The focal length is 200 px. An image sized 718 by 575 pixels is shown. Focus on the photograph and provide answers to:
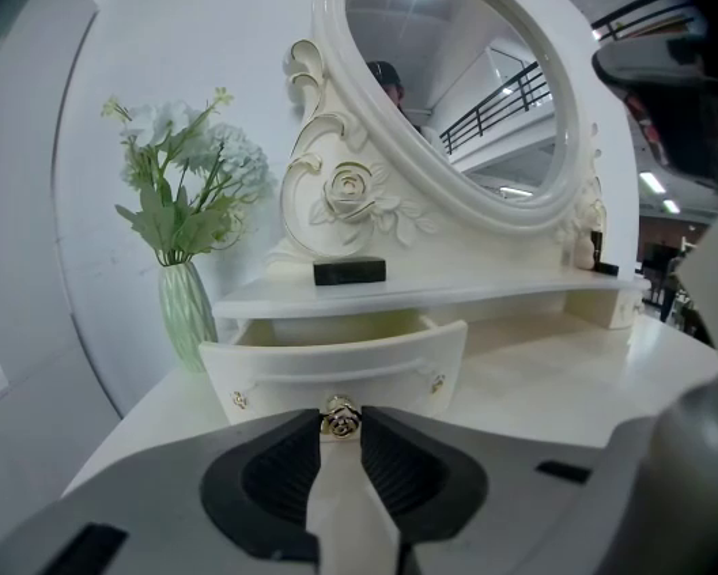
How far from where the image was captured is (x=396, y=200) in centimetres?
25.1

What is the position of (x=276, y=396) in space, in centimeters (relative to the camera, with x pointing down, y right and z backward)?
(6.4, -4.8, -10.4)

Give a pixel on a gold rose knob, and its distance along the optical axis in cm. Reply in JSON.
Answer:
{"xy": [337, 420], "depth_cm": 9.6}

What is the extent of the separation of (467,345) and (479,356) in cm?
2.4

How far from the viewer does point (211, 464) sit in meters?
0.040

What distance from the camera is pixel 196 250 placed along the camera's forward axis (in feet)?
0.570

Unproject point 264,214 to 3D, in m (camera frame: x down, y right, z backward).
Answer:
(-0.094, -0.116, -0.233)

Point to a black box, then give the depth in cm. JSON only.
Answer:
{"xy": [348, 273], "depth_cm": 17.1}

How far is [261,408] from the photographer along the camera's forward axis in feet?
0.342

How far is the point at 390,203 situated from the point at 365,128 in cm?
10.0

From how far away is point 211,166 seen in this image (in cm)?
15.0

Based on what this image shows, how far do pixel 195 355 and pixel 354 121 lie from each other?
328 mm

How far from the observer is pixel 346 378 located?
0.108m

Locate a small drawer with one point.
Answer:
[335,363]

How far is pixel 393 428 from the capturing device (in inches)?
3.03

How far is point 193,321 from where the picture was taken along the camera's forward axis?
0.166 m

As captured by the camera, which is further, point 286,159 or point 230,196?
point 286,159

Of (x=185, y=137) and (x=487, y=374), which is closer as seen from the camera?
(x=185, y=137)

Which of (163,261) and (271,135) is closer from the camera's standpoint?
(163,261)

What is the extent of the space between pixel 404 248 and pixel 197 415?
0.949ft
